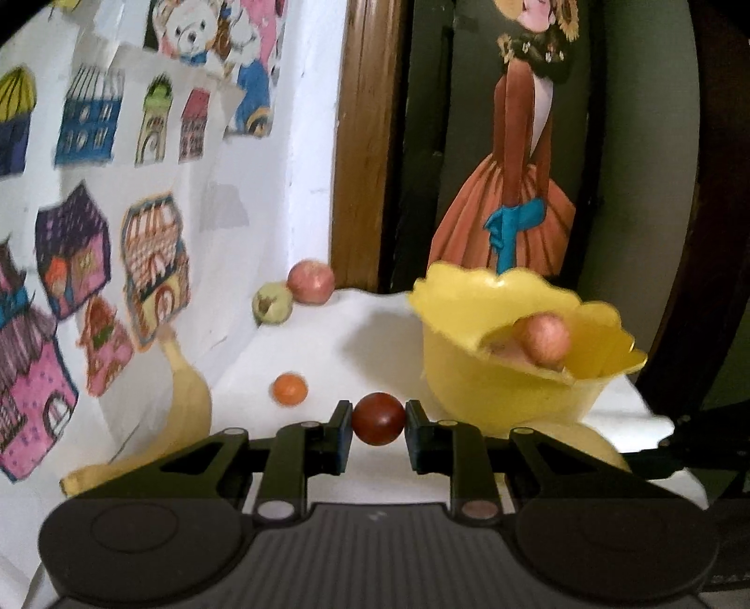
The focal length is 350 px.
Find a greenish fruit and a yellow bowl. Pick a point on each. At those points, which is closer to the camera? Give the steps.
Greenish fruit: pixel (272, 301), depth ≈ 40.5 cm
Yellow bowl: pixel (462, 305), depth ≈ 36.2 cm
Depths: 36.2 < 40.5
Closer: yellow bowl
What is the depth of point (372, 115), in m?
0.435
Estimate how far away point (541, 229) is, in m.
0.938
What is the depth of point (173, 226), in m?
0.227
